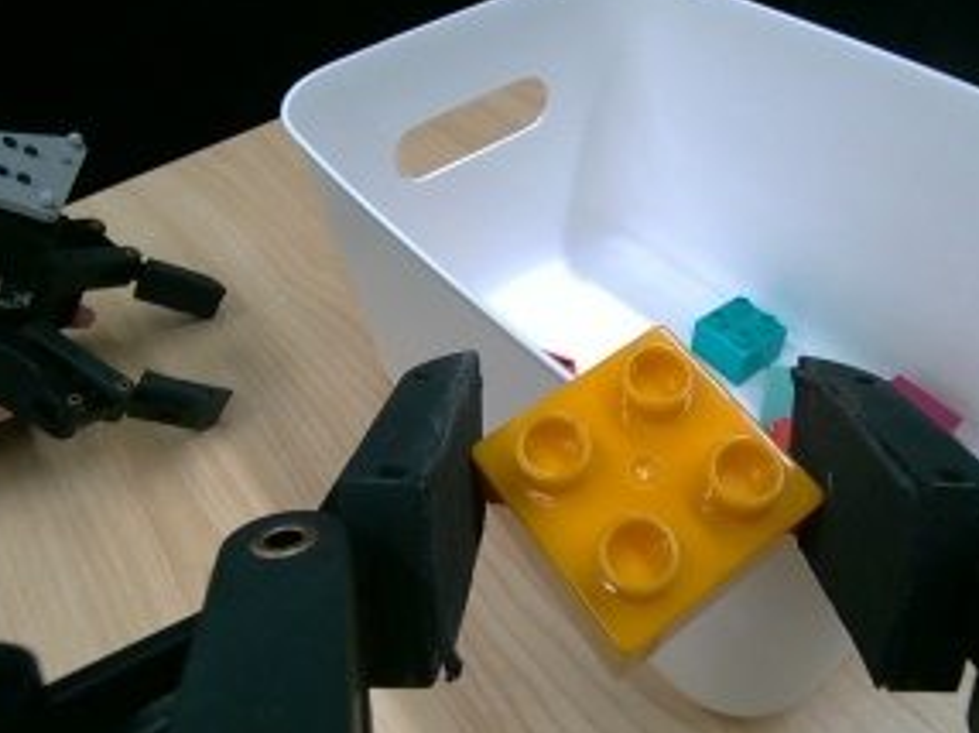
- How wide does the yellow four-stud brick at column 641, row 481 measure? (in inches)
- Roughly 1.3 inches.
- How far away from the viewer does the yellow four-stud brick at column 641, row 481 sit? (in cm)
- Roughly 9.5 centimeters.
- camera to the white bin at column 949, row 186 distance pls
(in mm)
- Roughly 268 millimeters.
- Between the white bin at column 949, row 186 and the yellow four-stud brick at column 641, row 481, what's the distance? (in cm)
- Roughly 23.1 centimeters.
